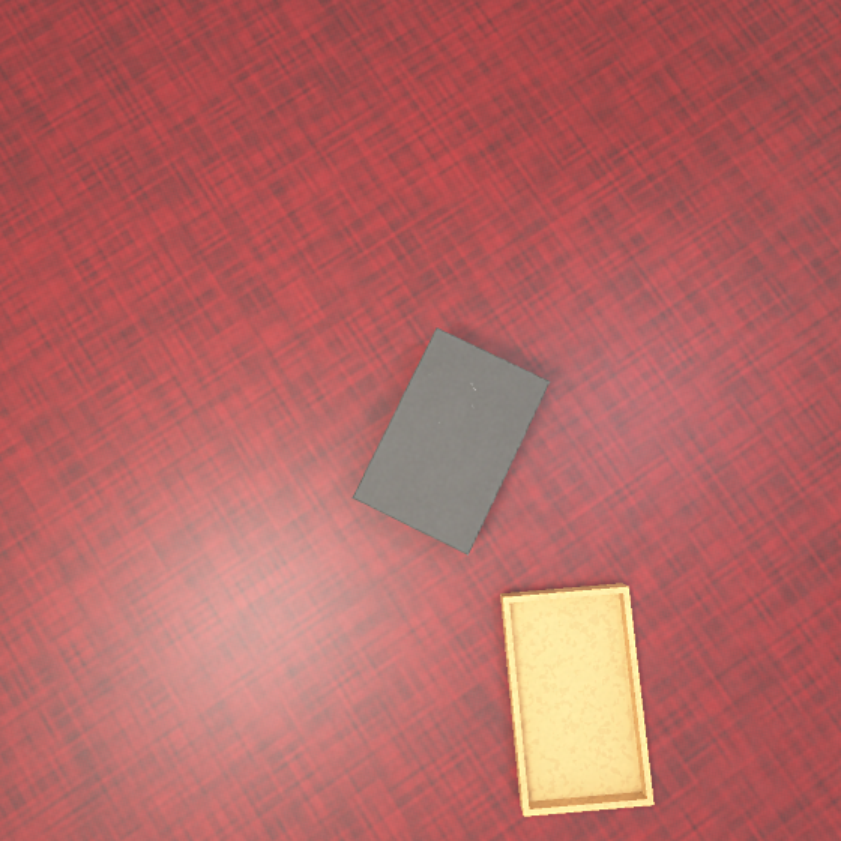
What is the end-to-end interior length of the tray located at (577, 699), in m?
0.110 meters
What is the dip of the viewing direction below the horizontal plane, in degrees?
84 degrees
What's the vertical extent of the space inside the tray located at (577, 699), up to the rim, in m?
0.008 meters
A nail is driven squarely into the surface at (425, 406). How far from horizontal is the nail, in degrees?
90 degrees
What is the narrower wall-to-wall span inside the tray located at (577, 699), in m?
0.065 meters
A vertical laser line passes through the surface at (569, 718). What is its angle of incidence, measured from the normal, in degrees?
0 degrees
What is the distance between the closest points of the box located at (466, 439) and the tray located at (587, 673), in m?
0.034 meters
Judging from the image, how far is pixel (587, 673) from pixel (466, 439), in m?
0.153 meters
